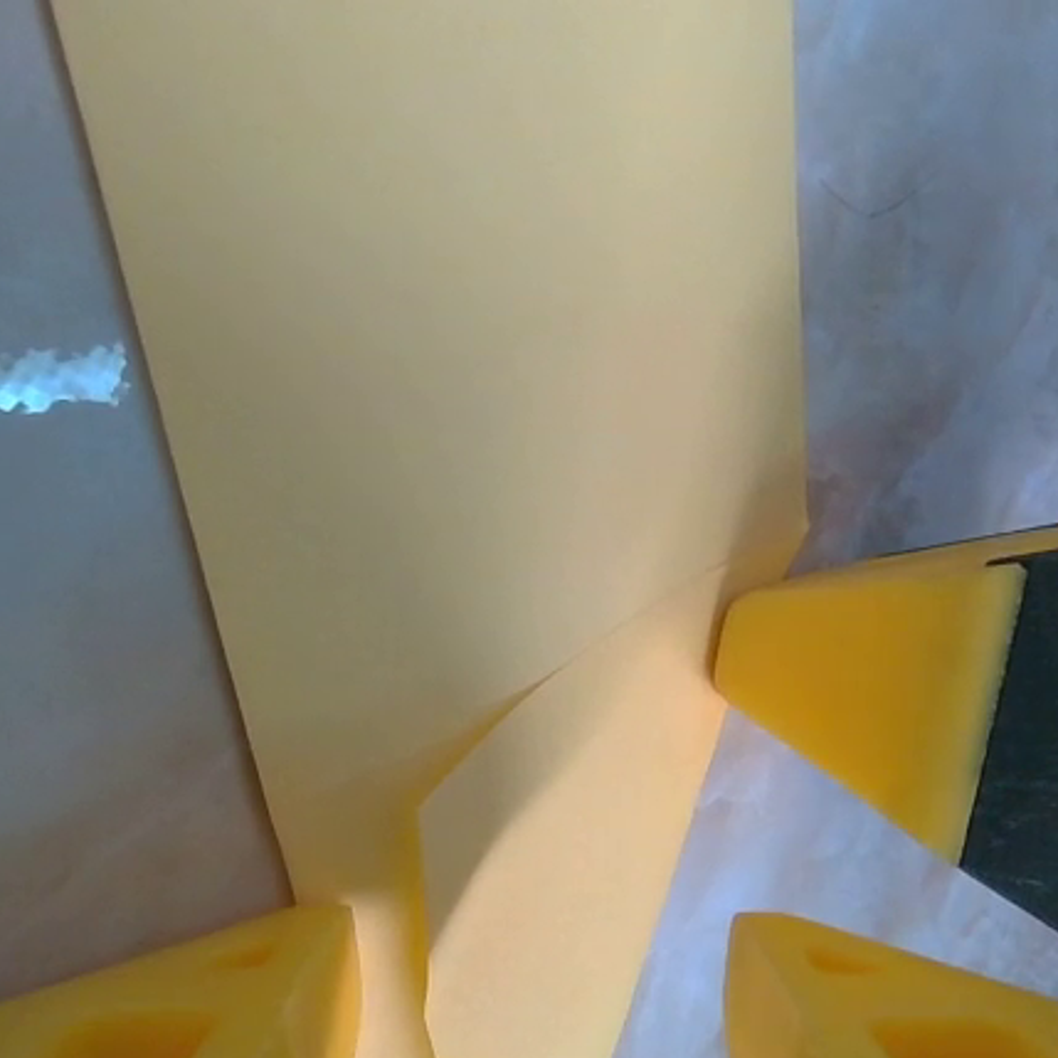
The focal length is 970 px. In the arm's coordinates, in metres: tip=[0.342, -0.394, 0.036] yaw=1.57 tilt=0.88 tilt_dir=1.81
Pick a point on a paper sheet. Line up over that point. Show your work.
Paper sheet: at (462, 252)
Going straight down, the gripper lands at: (422, 888)
Gap right in the picture ≈ 0.007 m
Gap up in the picture ≈ 0.065 m
Picture right, in the arm's axes = (cos(yaw), sin(yaw)) = (cos(1.57), sin(1.57)) = (0.001, 1.000)
Picture up, in the arm's axes = (-sin(yaw), cos(yaw)) = (-1.000, 0.001)
Move = gap right × picture right + gap up × picture up = 0.007 × (0.001, 1.000) + 0.065 × (-1.000, 0.001) = (-0.065, 0.007) m
Target = tip + move = (0.342, -0.394) + (-0.065, 0.007) = (0.277, -0.387) m
Length of the move = √((-0.065)² + 0.007²) = 0.065 m
Lined up before moving (within 0.02 m)? 0.065 ≥ 0.02, so no
